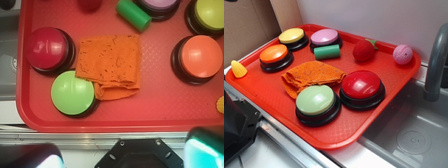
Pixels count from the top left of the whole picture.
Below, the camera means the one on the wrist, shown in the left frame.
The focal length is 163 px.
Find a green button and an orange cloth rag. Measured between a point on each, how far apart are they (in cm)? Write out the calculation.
Green button: pixel (72, 93), depth ≈ 25.3 cm
Orange cloth rag: pixel (110, 65), depth ≈ 27.2 cm
Difference across the image ≈ 7.3 cm
Depth difference = 27.2 - 25.3 = 1.9 cm
Straight-line distance = sqrt(difference across the image^2 + depth difference^2) = sqrt(7.3^2 + 1.9^2) = 7.5 cm
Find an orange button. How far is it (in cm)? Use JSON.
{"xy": [201, 56], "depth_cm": 26.2}
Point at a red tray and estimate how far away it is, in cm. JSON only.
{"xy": [173, 107], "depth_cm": 29.1}
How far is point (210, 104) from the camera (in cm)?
29.3
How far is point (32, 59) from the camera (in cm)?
26.0
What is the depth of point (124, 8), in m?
0.276
